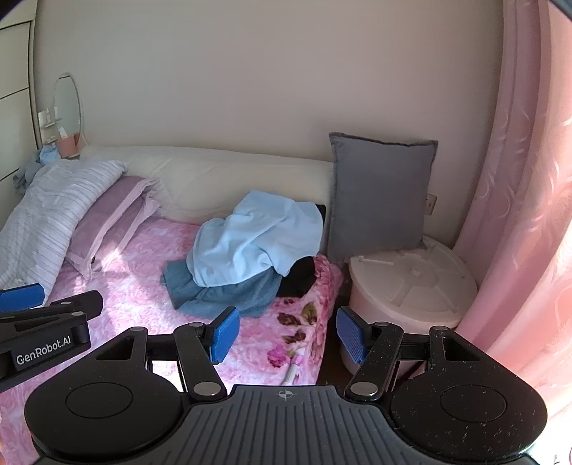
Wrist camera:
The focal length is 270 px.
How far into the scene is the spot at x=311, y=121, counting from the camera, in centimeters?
Roughly 94.2 cm.
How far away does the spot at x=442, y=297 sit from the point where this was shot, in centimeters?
That's 77.5 cm.
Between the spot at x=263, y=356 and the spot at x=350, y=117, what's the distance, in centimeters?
86.2 cm or so.
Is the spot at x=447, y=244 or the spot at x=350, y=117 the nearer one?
It's the spot at x=350, y=117.
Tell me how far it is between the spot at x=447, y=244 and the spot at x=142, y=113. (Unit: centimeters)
Estimated: 160.9 cm.
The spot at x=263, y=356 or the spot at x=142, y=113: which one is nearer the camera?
It looks like the spot at x=263, y=356 is nearer.
